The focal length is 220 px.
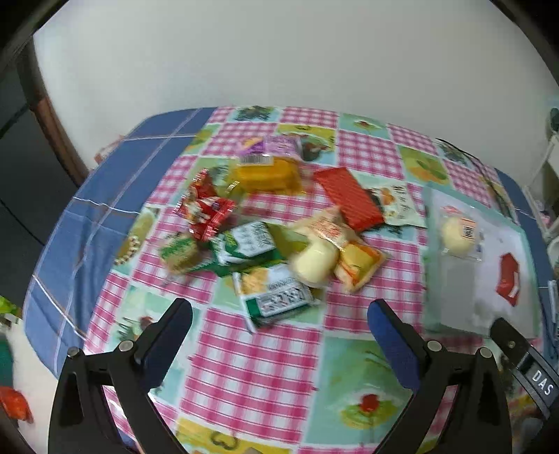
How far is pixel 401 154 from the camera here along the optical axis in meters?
0.343

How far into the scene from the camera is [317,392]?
16.1cm

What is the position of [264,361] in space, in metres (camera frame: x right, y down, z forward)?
(-0.013, 0.116, 0.182)

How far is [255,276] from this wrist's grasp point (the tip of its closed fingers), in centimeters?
8.0

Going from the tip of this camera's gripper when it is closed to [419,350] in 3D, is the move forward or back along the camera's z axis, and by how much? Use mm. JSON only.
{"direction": "back", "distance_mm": 69}

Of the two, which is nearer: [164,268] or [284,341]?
[284,341]

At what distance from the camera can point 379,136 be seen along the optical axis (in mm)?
373

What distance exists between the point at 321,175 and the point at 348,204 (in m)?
0.066

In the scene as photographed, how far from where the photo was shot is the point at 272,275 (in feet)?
0.675

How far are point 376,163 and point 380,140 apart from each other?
88mm

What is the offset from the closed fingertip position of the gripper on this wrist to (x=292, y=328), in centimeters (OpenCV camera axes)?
(1.5, 5.3, 6.9)

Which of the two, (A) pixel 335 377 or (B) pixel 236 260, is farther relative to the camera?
(B) pixel 236 260

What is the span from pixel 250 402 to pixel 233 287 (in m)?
0.123

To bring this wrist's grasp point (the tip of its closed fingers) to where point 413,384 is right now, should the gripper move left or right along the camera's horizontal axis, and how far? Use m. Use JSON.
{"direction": "right", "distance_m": 0.051}

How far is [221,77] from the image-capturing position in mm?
409

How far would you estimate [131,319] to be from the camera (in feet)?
0.662

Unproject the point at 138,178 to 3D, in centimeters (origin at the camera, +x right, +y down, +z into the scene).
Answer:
(-26.8, -11.7, 33.7)

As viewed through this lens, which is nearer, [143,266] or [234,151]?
[143,266]

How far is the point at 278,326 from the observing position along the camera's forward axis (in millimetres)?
202

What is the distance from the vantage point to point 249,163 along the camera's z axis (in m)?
0.271

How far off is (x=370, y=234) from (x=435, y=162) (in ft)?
0.888

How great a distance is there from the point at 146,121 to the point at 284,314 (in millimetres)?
668

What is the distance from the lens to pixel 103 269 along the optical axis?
237mm

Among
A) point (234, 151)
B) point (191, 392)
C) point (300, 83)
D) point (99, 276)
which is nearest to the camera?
point (191, 392)

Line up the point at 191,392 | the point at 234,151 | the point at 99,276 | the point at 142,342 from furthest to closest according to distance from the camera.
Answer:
the point at 234,151 > the point at 99,276 > the point at 191,392 > the point at 142,342

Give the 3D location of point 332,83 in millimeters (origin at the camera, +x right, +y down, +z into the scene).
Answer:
(119, -349, 376)

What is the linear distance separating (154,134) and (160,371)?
557 mm
